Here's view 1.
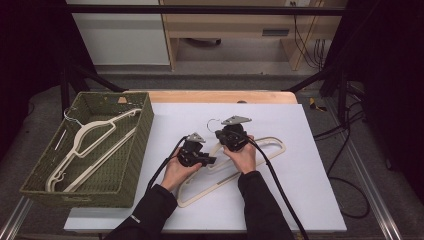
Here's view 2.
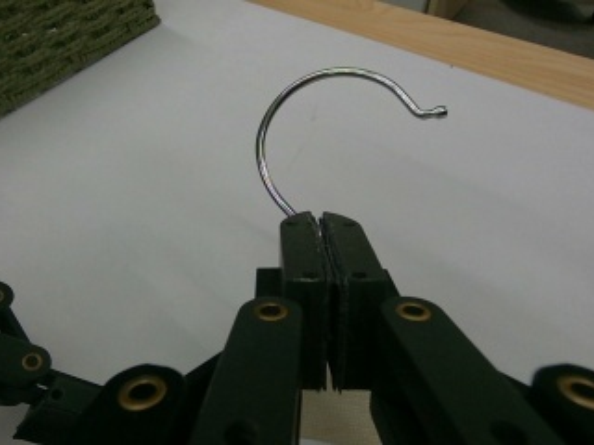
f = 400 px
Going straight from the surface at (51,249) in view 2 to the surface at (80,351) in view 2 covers 2.4 in.
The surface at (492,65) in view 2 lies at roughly 12.1 in from the camera.
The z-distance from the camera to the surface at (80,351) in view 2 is 6.5 in.
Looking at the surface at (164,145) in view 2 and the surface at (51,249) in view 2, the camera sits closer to the surface at (51,249) in view 2.
